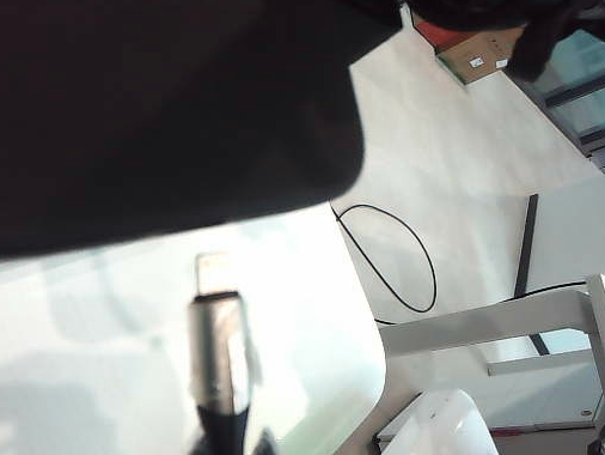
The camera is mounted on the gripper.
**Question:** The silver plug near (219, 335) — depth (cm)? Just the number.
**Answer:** 9.2

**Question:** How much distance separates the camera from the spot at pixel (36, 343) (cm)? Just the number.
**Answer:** 24.4

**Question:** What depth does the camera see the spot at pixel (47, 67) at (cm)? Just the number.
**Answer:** 7.6

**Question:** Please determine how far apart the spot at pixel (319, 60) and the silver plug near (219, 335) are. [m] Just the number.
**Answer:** 0.056

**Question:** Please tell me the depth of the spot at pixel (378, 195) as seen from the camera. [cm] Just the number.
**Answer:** 193.0

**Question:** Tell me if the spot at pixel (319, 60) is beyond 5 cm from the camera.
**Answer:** yes

